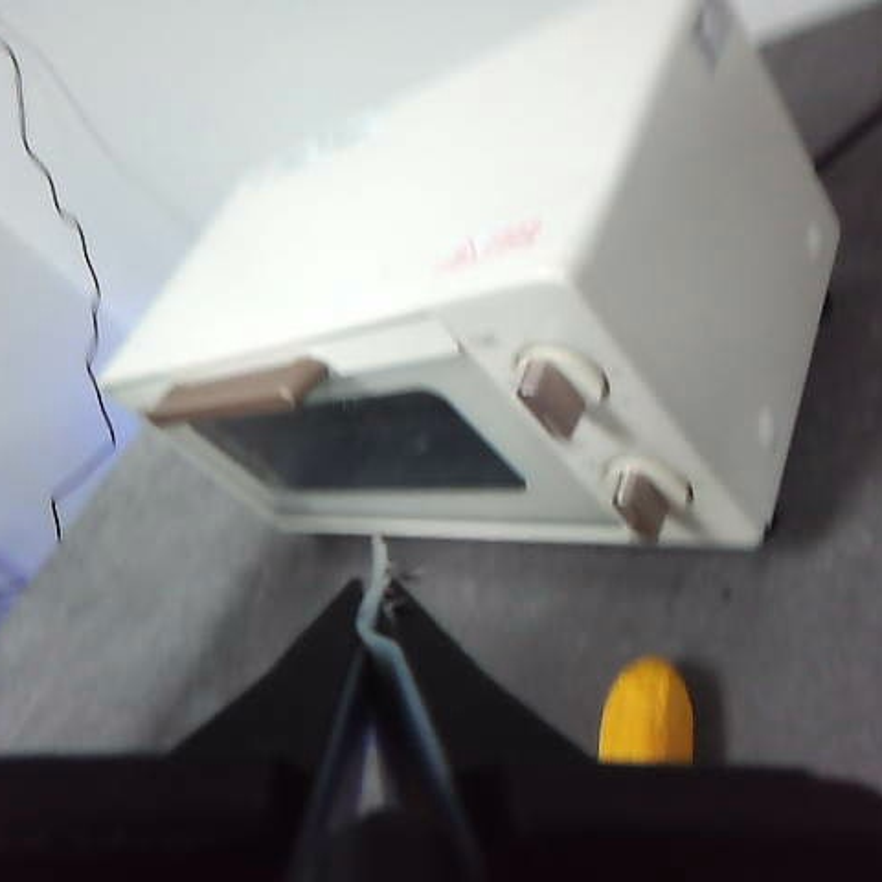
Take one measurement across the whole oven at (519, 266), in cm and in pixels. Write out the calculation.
Real size ≈ 39.3 cm
Edge pixels: (188, 256), (829, 277)
Apparent size = √((829 - 188)² + (277 - 256)²) = 641 px
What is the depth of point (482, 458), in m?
0.410
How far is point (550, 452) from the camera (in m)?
0.374
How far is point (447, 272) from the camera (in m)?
0.322
